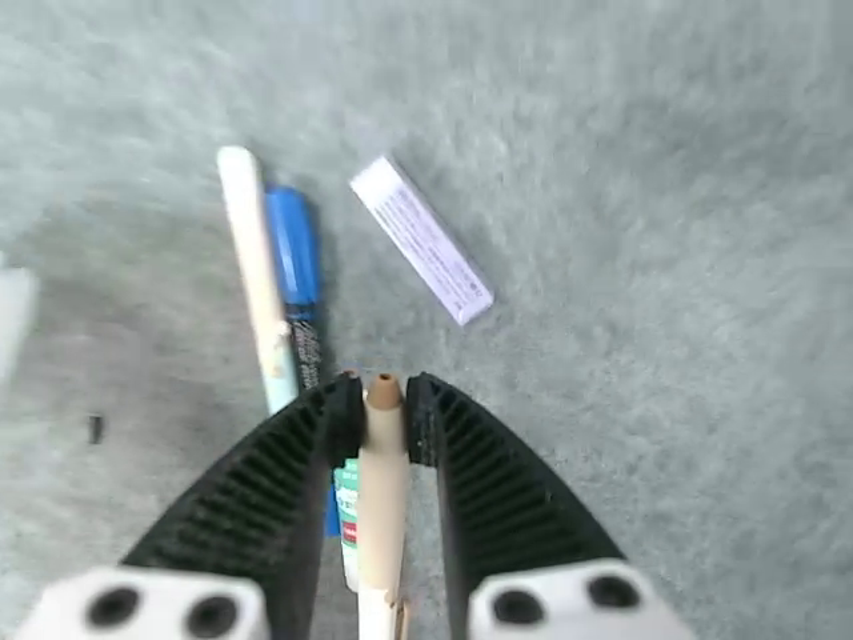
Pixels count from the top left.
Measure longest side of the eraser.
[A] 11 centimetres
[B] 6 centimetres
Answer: B
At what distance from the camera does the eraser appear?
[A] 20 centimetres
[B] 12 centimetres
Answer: A
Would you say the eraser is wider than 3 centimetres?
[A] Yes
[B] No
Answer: B
